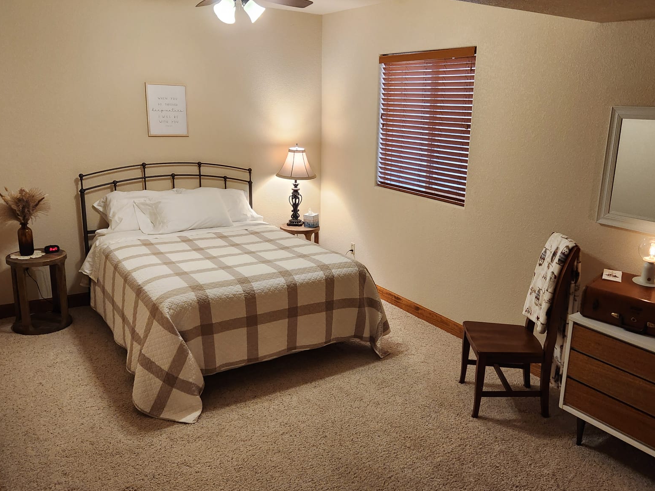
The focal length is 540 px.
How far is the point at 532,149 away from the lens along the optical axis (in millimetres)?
3255

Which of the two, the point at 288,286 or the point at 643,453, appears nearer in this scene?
the point at 643,453

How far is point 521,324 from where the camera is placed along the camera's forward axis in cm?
348

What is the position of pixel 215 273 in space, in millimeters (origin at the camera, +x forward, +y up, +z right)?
(3385, -171, -690)

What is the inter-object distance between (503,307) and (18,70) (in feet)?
12.6

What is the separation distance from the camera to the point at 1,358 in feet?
11.7

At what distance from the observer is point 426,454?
2.64 metres

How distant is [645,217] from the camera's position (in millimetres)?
2666

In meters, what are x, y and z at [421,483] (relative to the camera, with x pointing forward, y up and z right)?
(2.44, -1.08, 0.43)

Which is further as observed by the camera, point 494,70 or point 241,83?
point 241,83

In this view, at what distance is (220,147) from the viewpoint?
4958 millimetres

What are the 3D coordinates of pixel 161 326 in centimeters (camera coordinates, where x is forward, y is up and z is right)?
(294, -43, -89)

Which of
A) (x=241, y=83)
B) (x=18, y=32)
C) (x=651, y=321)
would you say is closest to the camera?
(x=651, y=321)

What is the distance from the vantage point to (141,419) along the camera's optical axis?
2.93m

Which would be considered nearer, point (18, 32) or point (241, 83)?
point (18, 32)

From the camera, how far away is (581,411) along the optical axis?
102 inches

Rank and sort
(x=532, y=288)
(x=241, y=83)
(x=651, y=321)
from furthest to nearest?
(x=241, y=83), (x=532, y=288), (x=651, y=321)

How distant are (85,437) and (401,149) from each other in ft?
9.90

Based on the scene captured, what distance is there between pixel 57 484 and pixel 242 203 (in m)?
2.80

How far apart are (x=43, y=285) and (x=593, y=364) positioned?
12.9ft

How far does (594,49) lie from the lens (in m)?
2.82

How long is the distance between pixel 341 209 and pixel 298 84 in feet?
4.18

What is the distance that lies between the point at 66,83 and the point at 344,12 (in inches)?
94.5
